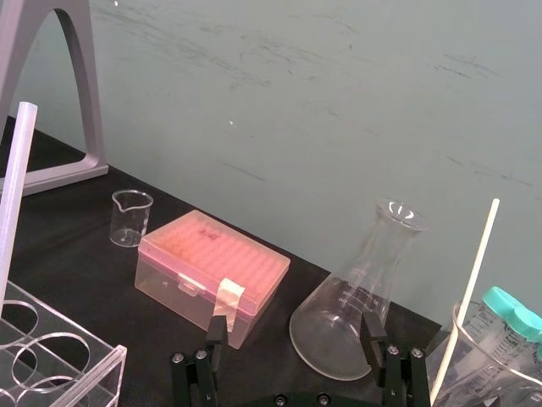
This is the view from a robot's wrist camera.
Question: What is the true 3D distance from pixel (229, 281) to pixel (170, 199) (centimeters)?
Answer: 23.0 cm.

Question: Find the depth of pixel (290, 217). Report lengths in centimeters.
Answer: 70.8 cm.

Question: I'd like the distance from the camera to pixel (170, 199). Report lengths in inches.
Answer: 18.0 in.

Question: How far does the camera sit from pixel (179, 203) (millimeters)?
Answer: 455 mm.

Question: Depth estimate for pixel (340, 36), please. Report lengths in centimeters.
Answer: 56.7 cm.

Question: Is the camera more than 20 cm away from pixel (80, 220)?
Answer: Yes.

